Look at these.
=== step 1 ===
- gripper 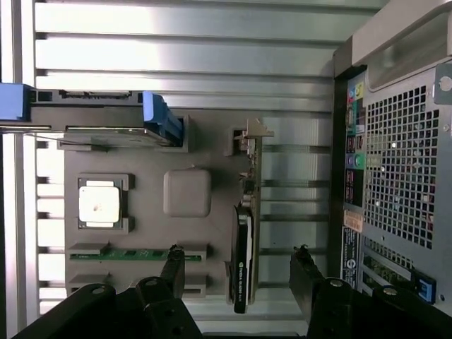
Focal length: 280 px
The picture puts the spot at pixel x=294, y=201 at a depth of 32.1 cm.
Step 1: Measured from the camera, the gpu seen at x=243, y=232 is 23.7 cm away.
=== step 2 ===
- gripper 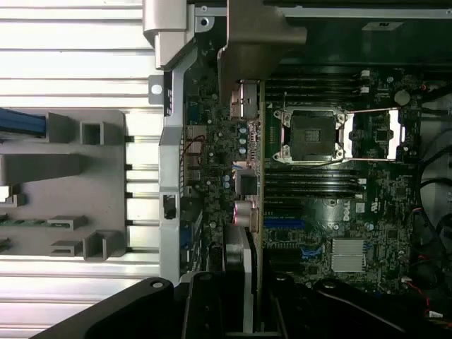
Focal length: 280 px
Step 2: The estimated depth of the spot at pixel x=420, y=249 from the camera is 37.1 cm.
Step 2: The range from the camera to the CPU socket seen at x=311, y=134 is 36.2 cm.
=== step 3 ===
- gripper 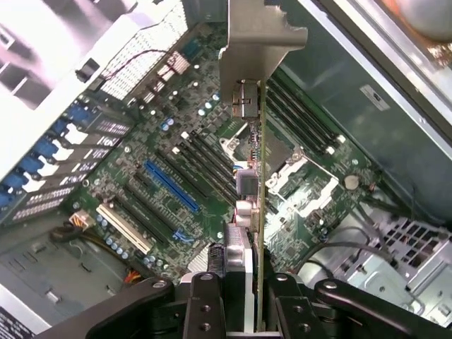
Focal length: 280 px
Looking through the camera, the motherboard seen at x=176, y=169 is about 35.4 cm away.
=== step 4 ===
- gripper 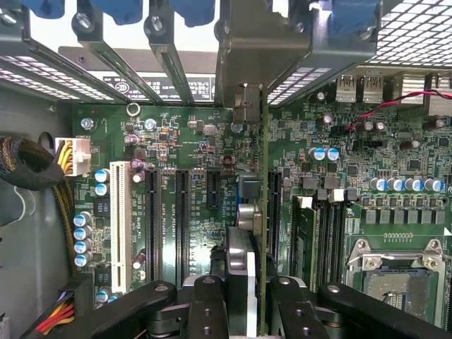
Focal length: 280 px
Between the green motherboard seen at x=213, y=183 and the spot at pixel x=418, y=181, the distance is 14.3 cm.
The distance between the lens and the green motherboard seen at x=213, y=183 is 18.3 cm.
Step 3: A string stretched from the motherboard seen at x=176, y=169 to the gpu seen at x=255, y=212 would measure 23.5 cm.
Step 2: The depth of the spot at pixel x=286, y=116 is 35.8 cm.
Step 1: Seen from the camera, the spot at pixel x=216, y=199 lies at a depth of 31.2 cm.
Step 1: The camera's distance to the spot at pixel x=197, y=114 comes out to 30.9 cm.
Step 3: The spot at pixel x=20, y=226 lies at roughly 28.3 cm from the camera.
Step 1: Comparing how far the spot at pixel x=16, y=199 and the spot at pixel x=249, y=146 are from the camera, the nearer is the spot at pixel x=249, y=146.
